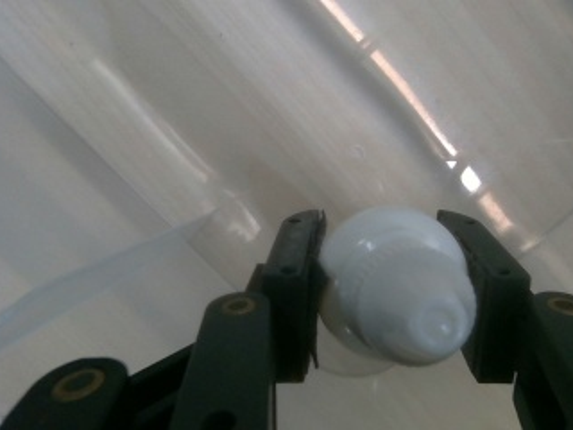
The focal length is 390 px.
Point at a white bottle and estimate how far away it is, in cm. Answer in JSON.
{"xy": [398, 289], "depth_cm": 7.1}
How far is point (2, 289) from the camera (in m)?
0.147
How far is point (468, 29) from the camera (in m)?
0.138
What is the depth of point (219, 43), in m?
0.134
